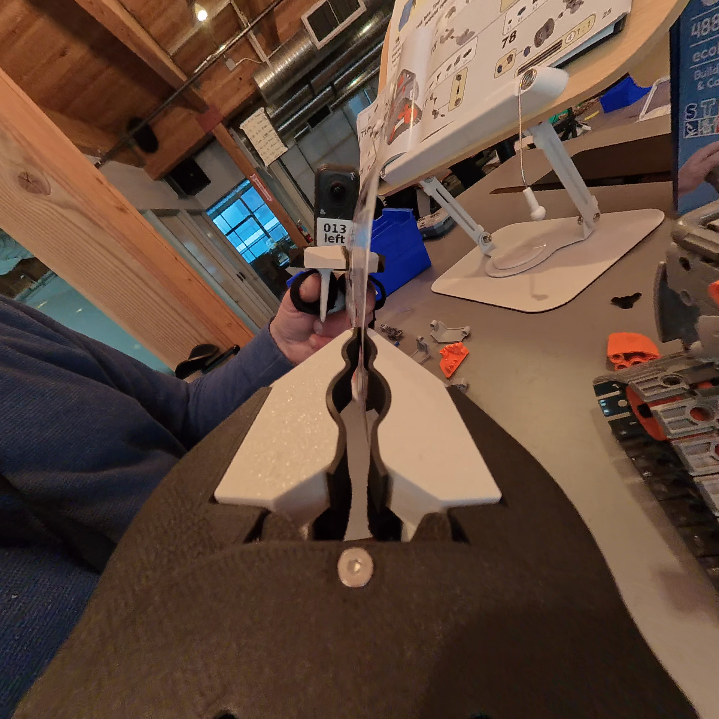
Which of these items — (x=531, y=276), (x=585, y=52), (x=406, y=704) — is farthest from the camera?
(x=531, y=276)

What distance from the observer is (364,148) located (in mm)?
461

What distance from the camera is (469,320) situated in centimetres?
35.7

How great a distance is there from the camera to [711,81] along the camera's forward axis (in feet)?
0.693

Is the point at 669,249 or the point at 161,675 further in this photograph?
the point at 669,249

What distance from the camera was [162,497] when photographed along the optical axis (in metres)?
0.063

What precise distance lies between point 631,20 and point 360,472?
0.358 metres

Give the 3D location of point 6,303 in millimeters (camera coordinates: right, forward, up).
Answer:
(-376, 322, 60)

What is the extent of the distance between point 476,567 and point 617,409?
0.625 ft

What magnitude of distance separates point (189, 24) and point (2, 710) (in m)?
5.196

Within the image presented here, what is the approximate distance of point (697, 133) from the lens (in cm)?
23.5

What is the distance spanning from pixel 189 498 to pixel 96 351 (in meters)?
0.398

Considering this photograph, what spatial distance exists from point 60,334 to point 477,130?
0.469m

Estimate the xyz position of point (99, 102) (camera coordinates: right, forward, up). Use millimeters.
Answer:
(-2864, 3322, 2835)

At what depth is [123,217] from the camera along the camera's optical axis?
0.701m

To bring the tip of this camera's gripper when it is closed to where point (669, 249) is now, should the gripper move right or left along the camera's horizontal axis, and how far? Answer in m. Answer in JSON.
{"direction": "right", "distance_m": 0.125}

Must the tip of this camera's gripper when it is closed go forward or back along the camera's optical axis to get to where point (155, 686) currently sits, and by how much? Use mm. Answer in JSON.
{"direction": "back", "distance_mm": 114}

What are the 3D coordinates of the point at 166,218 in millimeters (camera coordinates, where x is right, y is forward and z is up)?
(-2794, 4366, 2041)

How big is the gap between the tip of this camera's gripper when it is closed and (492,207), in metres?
0.582

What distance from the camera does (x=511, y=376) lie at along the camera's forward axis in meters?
0.259

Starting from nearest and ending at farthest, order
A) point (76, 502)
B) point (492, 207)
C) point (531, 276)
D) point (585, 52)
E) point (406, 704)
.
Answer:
point (406, 704)
point (585, 52)
point (76, 502)
point (531, 276)
point (492, 207)

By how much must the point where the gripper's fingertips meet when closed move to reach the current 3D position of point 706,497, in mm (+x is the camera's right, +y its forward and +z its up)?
(112, -54, -60)

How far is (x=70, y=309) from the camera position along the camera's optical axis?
3.033m

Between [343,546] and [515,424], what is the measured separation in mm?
210

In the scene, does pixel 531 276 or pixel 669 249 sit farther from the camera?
pixel 531 276

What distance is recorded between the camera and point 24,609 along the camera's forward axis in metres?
0.171

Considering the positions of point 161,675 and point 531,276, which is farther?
point 531,276
